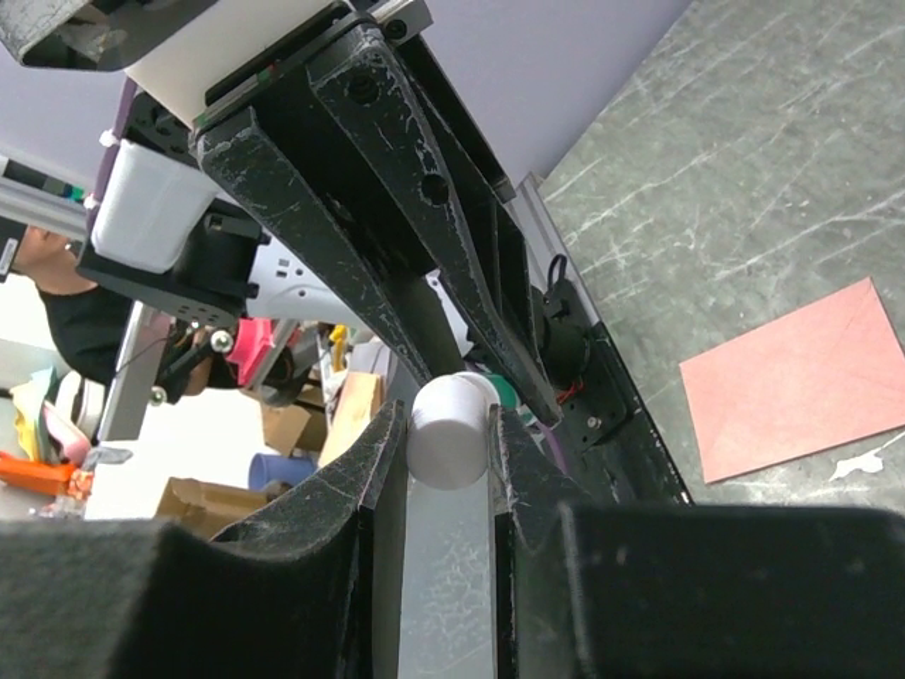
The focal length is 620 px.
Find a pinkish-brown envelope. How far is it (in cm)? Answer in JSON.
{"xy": [805, 388], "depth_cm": 45.2}
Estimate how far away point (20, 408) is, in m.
2.769
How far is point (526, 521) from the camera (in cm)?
7.4
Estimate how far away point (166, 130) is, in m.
0.295
